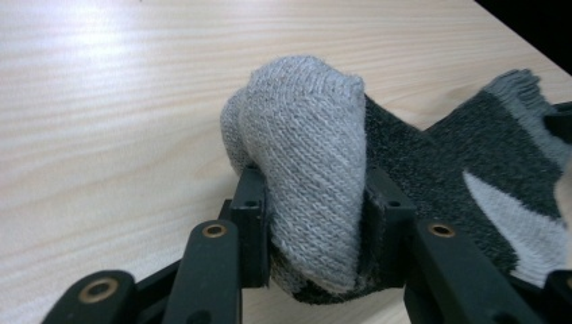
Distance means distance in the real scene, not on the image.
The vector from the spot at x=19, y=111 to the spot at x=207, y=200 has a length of 10.2 cm.
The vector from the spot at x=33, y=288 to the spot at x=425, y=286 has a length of 13.3 cm.
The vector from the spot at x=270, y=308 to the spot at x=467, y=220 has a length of 11.0 cm.
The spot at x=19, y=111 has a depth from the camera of 14.4 cm.
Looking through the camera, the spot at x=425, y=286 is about 6.5 cm away.
